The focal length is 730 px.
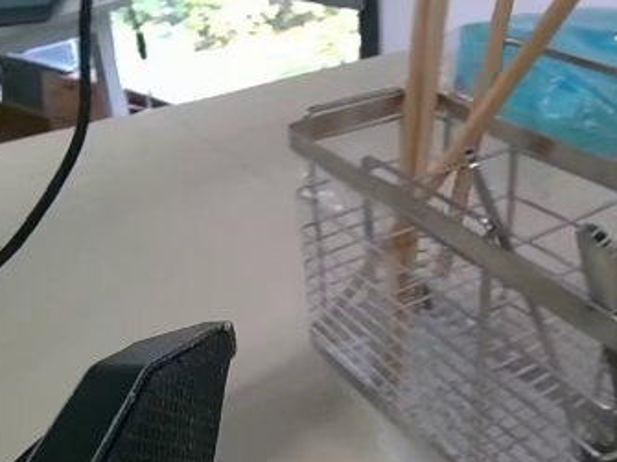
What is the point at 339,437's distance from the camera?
0.35 meters

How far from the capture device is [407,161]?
356mm

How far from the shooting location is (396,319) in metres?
0.33

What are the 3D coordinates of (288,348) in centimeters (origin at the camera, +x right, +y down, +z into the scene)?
(-1.1, 6.7, 41.4)

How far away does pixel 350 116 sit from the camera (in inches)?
13.61

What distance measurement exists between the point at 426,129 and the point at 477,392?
0.13 metres

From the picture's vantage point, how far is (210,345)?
0.10 metres

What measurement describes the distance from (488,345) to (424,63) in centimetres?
14.9

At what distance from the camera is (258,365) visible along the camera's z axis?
1.326 ft

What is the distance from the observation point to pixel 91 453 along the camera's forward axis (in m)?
0.07

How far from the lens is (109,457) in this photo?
0.213ft

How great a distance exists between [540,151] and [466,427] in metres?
0.12

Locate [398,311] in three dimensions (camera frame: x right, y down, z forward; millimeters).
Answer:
(41, 36, 324)

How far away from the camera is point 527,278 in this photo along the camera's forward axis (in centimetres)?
21.3

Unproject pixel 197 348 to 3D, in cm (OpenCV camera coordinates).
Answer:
(-1.3, 1.5, 9.0)

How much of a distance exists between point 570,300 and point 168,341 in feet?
0.48
